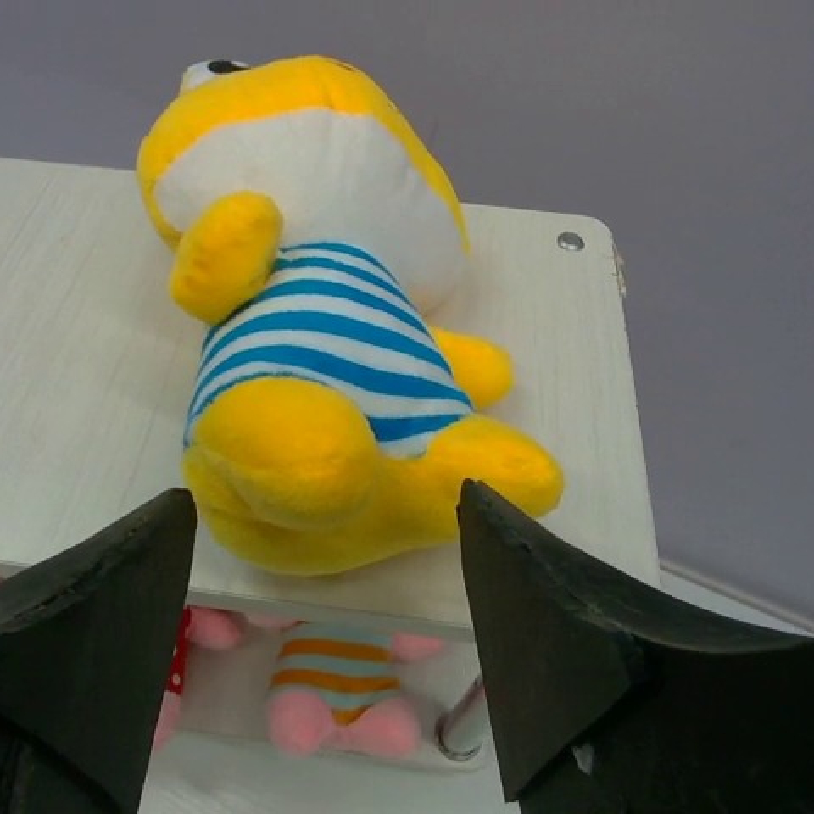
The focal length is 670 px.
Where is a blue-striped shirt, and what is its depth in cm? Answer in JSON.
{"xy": [333, 321], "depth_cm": 16.5}
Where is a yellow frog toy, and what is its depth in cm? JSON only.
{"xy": [306, 216], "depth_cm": 18.1}
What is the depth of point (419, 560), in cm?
20.6
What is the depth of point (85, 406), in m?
0.238
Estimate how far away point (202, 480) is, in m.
0.158
